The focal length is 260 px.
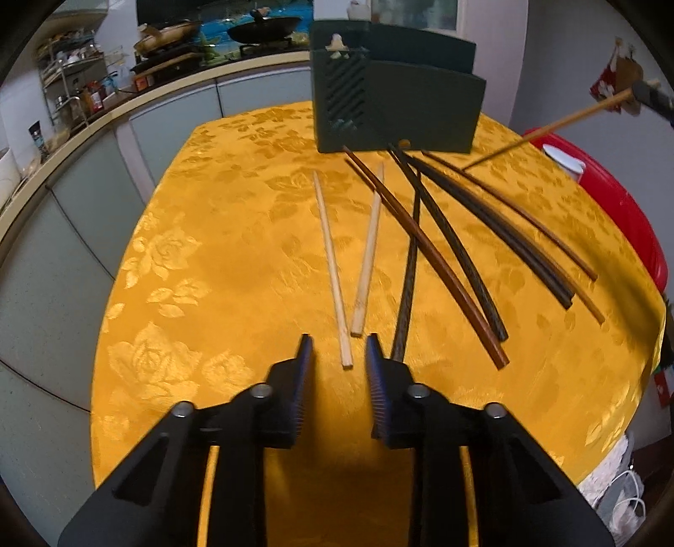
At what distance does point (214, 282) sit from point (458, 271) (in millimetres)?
171

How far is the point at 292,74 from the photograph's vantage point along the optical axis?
2.257 ft

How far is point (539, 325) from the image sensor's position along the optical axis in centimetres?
13.9

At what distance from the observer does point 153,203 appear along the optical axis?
0.238m

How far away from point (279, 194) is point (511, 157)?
0.355 meters

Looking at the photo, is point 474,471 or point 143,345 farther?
point 143,345

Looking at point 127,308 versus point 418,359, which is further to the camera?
point 127,308

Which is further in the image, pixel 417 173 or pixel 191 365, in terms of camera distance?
pixel 417 173

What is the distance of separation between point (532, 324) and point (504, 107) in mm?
1003

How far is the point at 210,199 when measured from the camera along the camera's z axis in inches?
9.12

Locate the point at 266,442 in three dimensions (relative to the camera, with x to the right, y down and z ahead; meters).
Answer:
(-0.021, 0.048, 0.064)

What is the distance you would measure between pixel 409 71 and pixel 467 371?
0.921ft

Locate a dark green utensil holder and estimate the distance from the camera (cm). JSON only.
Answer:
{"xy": [396, 105], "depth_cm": 23.6}

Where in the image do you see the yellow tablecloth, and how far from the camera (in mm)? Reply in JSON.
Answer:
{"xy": [211, 261], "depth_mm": 179}

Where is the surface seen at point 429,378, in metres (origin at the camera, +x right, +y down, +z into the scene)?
(0.049, 0.053, 0.125)

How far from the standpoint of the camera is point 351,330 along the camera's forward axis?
0.462 ft

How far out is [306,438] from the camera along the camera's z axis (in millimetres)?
108

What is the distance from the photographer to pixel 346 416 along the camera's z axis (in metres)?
0.115

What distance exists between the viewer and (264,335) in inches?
5.62
